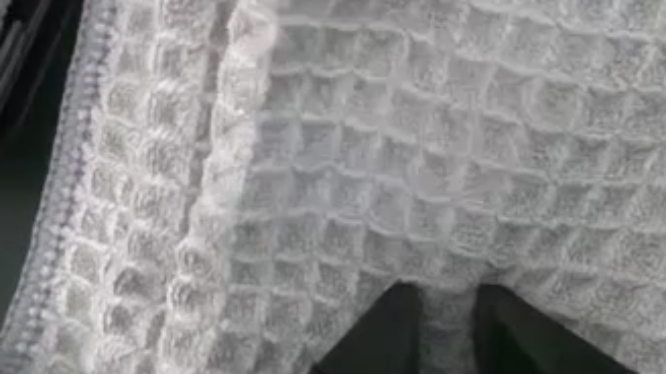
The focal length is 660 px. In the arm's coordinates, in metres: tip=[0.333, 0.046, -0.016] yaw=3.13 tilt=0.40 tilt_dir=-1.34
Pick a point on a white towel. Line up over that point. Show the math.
White towel: at (435, 273)
Spot straight below the gripper: (452, 320)
Offset right in the image: about -0.002 m
Offset up in the image: about 0.008 m
Image right, in the arm's axes = (cos(yaw), sin(yaw)) = (cos(3.13), sin(3.13)) = (-1.000, 0.012)
Image up, in the arm's axes = (-sin(yaw), cos(yaw)) = (-0.012, -1.000)
Move = offset right * image right + offset up * image up = -0.002 * (-1.000, 0.012) + 0.008 * (-0.012, -1.000) = (0.002, -0.008) m
Goal = tip + move = (0.333, 0.046) + (0.002, -0.008) = (0.335, 0.038) m
Distance to move = sqrt(0.002^2 + (-0.008)^2) = 0.008 m
Lined up to begin with (within 0.02 m)? 0.008 < 0.02, so yes
